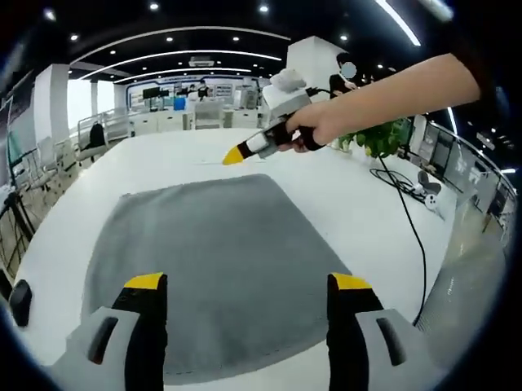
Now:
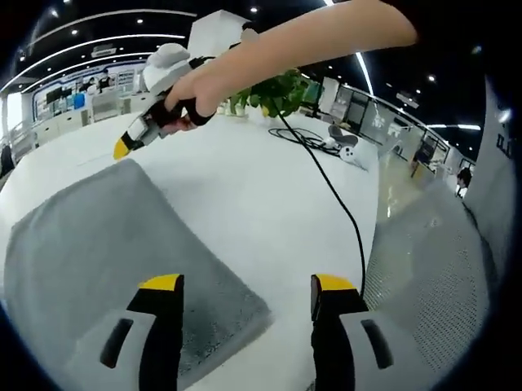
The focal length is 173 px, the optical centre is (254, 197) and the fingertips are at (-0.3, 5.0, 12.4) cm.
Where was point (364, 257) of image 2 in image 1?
[426, 292]
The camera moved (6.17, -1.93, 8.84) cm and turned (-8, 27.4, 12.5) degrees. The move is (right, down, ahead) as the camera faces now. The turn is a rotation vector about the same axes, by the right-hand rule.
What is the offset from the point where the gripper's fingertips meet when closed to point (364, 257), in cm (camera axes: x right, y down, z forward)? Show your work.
In image 1: (426, 292)
Lens distortion: too large to triangulate
Depth by eye ≈ 21.0 cm
Right of the camera ≈ 16.8 cm
Down from the camera ≈ 9.1 cm
From the fingertips = (right, down, depth) - fingertips = (16.8, 9.1, 21.0) - (-0.3, 5.0, 12.4) = (17.1, 4.1, 8.6) cm
Between the fingers? no
